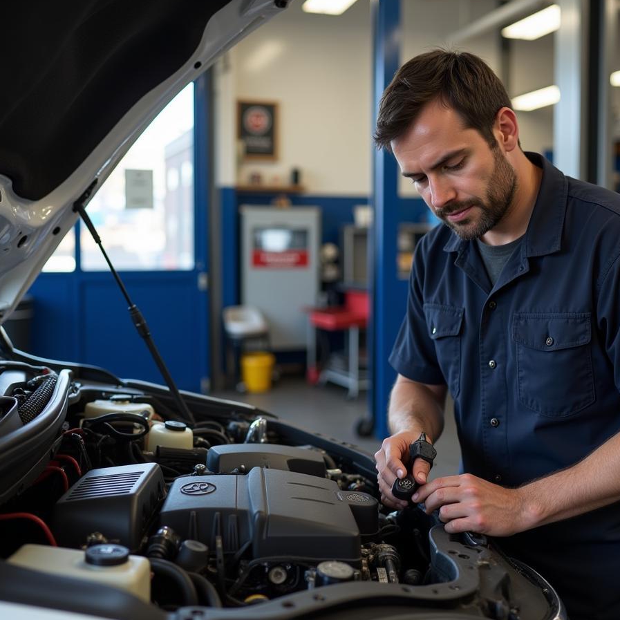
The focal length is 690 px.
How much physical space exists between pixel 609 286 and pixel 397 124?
0.48m

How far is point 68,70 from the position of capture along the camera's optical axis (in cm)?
122

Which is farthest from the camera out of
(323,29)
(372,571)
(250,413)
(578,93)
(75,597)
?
(323,29)

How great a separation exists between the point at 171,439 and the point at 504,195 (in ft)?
2.76

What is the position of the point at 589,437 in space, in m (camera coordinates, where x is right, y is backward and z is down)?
(0.52, -1.28, 0.24)

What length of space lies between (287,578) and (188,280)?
193 inches

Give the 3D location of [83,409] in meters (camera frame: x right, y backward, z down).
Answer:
(-0.53, -1.64, 0.23)

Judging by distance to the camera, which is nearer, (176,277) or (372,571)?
(372,571)

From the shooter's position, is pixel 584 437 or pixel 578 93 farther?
pixel 578 93

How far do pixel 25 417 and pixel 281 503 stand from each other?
18.6 inches

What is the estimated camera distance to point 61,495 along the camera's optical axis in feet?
3.87

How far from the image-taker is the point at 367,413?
511 centimetres

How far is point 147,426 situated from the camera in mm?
1470

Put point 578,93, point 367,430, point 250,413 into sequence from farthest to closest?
point 367,430, point 578,93, point 250,413

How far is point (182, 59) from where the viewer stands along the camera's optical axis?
55.4 inches

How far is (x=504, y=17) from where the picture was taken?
7128 mm

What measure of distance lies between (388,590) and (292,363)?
6425 millimetres

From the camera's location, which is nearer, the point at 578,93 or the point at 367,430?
the point at 578,93

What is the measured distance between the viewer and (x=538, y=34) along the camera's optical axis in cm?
678

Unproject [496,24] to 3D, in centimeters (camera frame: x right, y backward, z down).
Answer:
(200, -735, -306)

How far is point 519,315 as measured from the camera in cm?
136

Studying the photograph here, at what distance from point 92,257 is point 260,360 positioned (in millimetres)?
1827

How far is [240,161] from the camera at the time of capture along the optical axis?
7.08 meters
